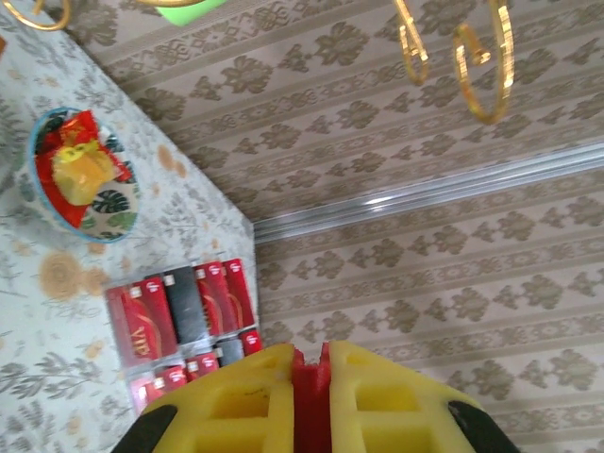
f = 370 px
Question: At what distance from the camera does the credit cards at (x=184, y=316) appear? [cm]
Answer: I'd estimate 41.3 centimetres.

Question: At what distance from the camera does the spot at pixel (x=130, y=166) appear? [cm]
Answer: I'd estimate 38.4 centimetres.

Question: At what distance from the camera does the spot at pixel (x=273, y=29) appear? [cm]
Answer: I'd estimate 45.3 centimetres.

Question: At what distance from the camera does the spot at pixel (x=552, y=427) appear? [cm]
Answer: I'd estimate 60.5 centimetres.

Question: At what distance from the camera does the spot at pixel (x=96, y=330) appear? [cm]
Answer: I'd estimate 35.9 centimetres.

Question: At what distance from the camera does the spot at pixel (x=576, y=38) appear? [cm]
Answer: I'd estimate 51.8 centimetres.

